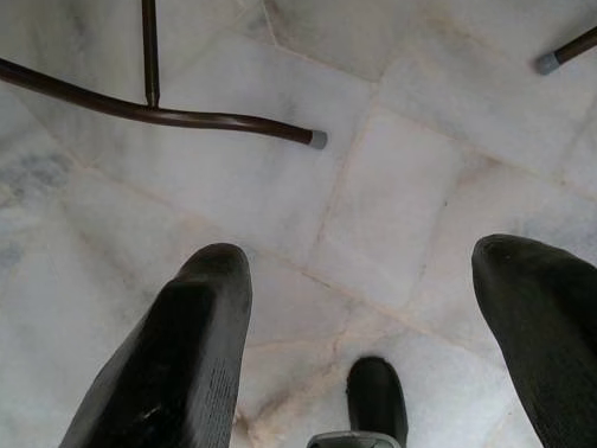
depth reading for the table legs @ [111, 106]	22.6 inches
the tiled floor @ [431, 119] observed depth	26.6 inches
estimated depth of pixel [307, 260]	26.4 inches
